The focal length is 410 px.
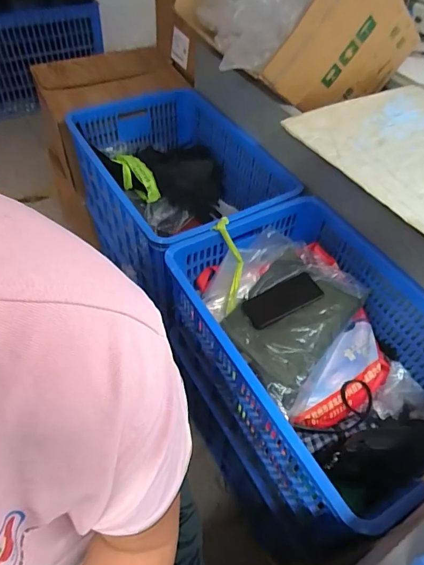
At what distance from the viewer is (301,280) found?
0.908 m

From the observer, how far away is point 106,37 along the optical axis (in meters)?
2.117

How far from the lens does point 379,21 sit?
0.899 meters

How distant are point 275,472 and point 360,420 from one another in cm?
21.2

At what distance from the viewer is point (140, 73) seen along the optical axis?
4.211ft

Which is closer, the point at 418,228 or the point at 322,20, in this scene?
the point at 418,228

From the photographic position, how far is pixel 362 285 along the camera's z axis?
2.971ft

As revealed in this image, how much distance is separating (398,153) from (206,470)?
3.034 ft

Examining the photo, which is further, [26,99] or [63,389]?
[26,99]

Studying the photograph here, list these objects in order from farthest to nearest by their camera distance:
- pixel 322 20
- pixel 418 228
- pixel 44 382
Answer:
pixel 322 20
pixel 418 228
pixel 44 382

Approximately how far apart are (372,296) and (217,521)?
0.699m

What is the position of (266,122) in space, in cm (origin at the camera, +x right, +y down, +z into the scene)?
(13.3, -39.2, 99.3)

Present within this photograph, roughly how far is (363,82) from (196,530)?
1041 millimetres

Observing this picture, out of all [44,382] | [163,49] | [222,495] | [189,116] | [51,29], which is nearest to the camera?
[44,382]

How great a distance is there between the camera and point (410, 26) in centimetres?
95.4

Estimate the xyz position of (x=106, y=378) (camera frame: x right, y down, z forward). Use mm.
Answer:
(-43, 40, 174)

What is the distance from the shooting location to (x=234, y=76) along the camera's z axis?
3.322 feet

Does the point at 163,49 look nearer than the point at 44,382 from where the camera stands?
No

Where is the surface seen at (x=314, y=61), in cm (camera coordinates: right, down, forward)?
(22.5, -48.3, 88.3)

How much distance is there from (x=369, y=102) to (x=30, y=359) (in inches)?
40.12

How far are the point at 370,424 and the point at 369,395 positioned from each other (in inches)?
2.44

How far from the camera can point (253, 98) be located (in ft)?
3.244

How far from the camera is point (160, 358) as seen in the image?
0.667 ft
